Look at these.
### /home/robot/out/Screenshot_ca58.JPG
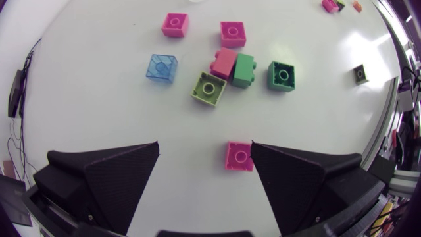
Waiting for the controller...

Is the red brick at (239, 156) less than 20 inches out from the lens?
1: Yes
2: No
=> 1
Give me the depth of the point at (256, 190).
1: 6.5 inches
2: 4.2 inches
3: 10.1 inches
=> 1
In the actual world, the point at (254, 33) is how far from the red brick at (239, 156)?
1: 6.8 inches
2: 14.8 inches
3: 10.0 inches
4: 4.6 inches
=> 1
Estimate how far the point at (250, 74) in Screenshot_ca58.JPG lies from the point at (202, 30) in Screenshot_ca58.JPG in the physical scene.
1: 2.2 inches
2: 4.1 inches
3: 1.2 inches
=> 2
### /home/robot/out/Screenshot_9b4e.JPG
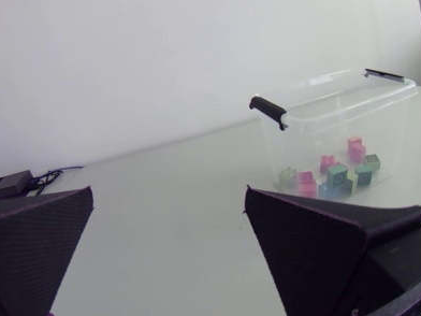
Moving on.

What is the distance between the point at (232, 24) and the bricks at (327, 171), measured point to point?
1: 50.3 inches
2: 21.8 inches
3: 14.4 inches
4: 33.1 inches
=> 2
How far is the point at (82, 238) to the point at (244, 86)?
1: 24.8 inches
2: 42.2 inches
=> 1
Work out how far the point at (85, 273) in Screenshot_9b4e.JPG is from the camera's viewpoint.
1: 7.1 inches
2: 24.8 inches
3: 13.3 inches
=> 3
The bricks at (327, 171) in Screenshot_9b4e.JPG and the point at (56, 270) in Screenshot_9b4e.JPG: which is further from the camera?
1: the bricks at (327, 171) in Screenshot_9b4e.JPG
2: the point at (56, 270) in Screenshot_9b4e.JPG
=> 1
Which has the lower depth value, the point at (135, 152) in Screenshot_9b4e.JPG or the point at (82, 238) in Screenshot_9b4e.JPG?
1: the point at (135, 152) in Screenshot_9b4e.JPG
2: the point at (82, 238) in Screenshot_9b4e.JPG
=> 2
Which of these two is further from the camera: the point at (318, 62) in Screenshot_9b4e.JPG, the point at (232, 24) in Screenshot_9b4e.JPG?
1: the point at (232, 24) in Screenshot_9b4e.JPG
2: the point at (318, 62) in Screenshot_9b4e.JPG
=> 2
